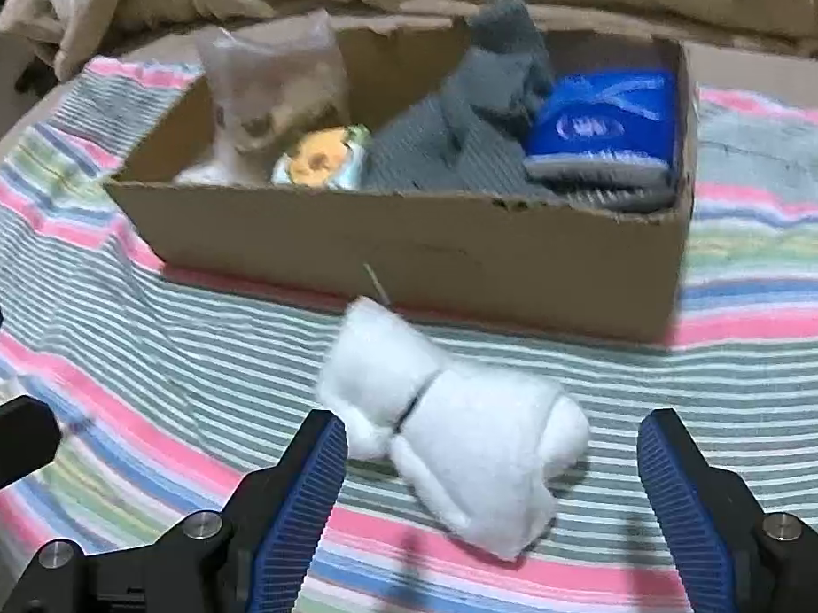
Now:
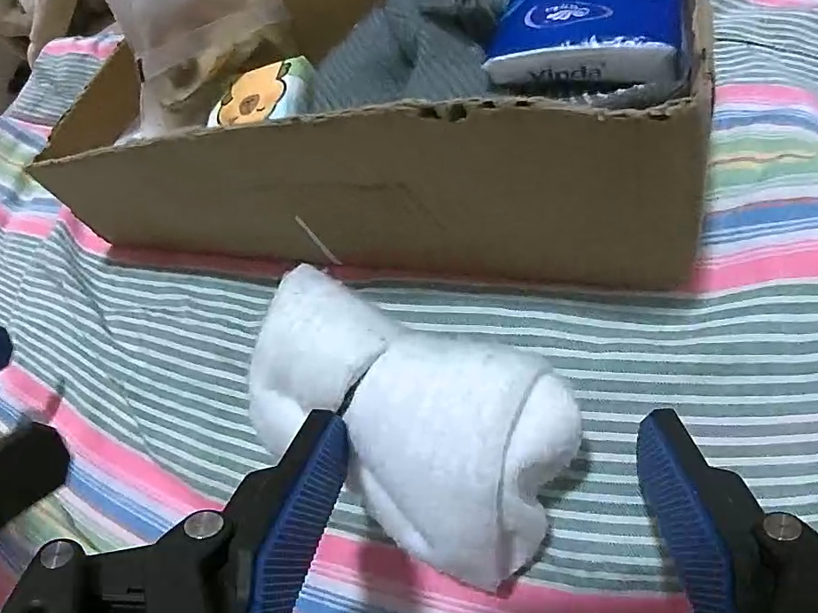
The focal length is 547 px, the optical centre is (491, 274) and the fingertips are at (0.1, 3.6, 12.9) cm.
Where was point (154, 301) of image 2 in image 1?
[215, 318]
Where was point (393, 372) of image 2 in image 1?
[449, 389]
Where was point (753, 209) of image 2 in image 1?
[717, 285]
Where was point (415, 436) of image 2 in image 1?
[466, 436]
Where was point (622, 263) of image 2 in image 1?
[615, 321]
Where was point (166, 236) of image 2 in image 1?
[225, 263]
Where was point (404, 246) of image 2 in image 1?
[449, 295]
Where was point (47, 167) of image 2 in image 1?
[122, 189]
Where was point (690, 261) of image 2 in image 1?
[665, 322]
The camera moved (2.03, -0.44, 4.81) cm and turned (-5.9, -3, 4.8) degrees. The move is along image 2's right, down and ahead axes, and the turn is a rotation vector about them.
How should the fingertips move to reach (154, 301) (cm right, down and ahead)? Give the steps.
Same point in image 1: (215, 318)
Lens distortion: too large to triangulate
Depth by eye ≈ 18.9 cm
Right of the camera ≈ -13.5 cm
Down from the camera ≈ 1.1 cm
Offset = (right, down, depth) − fingertips = (-13.5, 1.1, 18.9) − (0.1, 3.6, 12.9) = (-13.6, -2.5, 6.0) cm
Between the fingers? no
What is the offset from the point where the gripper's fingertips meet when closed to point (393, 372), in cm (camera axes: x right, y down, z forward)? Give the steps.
Same point in image 1: (449, 389)
Lens distortion: small
Corrected for the turn = (449, 389) rotated by (5.9, 3, -4.8) degrees = (485, 333)
Parallax in x = 485 − 393 = 92 px
Pixels from centre = 485 − 491 = -6 px
Depth = (focal length × move right − pixels from centre × move ahead) / parallax = (547 × 2.03 − (-6) × 4.81) / 92 = (1110.41 − (-28.86)) / 92 = 1139.27 / 92 = 12.4 cm
Right of the camera = (x − centre x) × depth / focal length = (393 − 491) × 12.4 / 547 = -2.2 cm
Down from the camera = (y − centre y) × depth / focal length = (372 − 274) × 12.4 / 547 = 2.2 cm
Offset = (right, down, depth) − fingertips = (-2.2, 2.2, 12.4) − (0.1, 3.6, 12.9) = (-2.3, -1.4, -0.5) cm
Between the fingers? maybe
